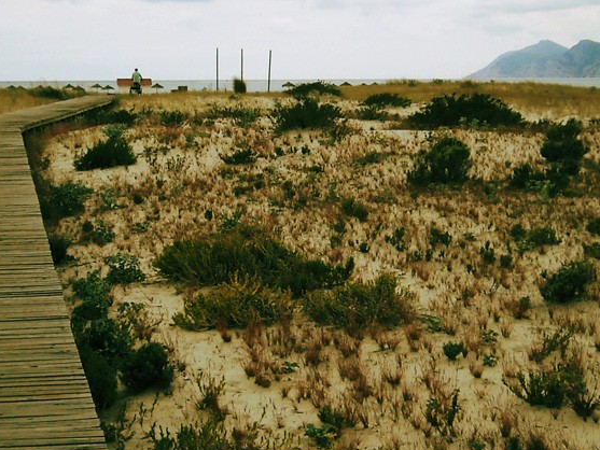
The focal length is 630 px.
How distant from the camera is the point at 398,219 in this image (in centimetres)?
1085

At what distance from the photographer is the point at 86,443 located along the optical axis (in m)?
3.62

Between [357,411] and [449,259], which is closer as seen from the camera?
[357,411]

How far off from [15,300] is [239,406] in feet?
7.45

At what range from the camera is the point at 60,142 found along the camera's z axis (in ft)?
58.7

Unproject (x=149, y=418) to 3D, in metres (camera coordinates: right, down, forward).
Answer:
(-1.28, 1.63, 5.24)

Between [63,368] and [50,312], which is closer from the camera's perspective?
[63,368]

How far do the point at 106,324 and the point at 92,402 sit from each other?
7.99 ft

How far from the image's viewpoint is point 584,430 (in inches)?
200

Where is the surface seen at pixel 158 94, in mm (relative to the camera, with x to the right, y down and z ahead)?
(-8205, -7550, 36091)

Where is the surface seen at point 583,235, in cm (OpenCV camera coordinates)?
(422, 16, 992)

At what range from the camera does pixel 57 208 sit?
11.3 meters

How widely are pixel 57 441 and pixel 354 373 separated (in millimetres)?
2928

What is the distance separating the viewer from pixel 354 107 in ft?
87.8

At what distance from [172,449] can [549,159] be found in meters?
13.1

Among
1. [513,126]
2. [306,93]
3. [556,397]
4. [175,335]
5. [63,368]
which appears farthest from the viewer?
[306,93]

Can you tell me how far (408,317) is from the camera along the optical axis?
703 cm

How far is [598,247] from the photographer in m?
9.01

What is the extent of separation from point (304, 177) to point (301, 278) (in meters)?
6.38

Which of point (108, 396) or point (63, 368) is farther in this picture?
point (108, 396)

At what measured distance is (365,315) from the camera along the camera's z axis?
695 cm

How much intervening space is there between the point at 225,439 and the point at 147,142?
13942 millimetres

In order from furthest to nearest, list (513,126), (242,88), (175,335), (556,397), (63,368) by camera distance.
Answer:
(242,88) → (513,126) → (175,335) → (556,397) → (63,368)
